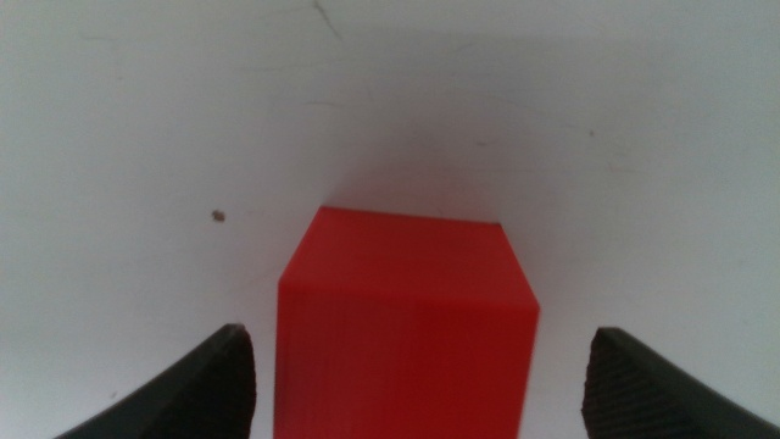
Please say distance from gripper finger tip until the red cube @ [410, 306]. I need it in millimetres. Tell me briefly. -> From the fingertips, the distance to the red cube @ [410, 306] comes to 20 mm.
